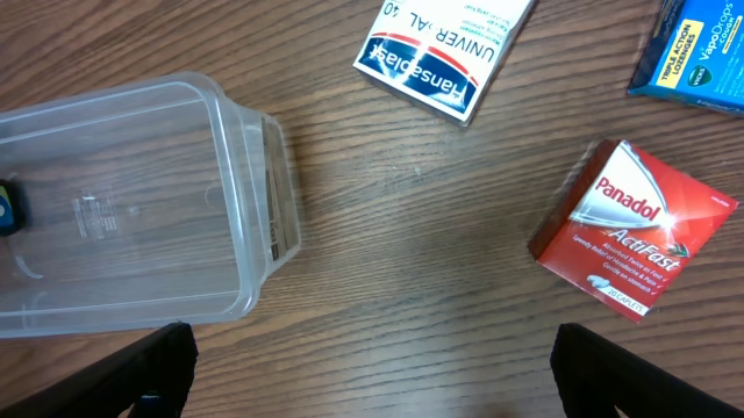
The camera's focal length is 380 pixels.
Which sideways direction should the gripper take to line up with the red box located at (636, 218)? right
in the picture, is the blue box located at (691, 65) down or up relative to the red box located at (636, 218)? up
Is the end effector's horizontal position to the left of the blue box located at (691, 65)? True or false? true
